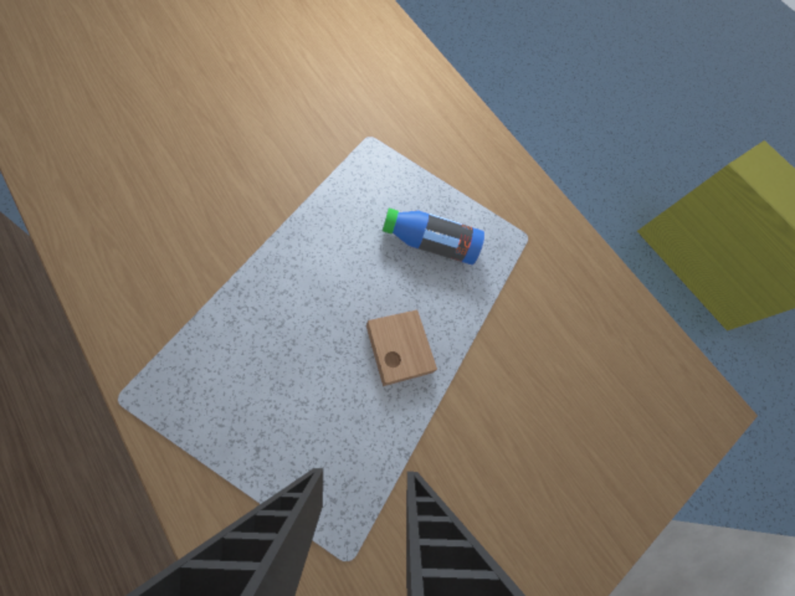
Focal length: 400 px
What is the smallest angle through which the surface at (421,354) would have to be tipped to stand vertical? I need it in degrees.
90

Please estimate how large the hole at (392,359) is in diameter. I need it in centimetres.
1.8

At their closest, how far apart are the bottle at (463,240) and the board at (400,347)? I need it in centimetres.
8.0

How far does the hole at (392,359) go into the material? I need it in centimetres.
0.9

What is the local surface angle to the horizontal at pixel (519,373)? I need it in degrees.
0

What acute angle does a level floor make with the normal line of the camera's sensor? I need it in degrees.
64

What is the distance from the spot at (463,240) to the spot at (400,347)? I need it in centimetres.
15.0

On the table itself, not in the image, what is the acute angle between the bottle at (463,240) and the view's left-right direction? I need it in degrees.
13

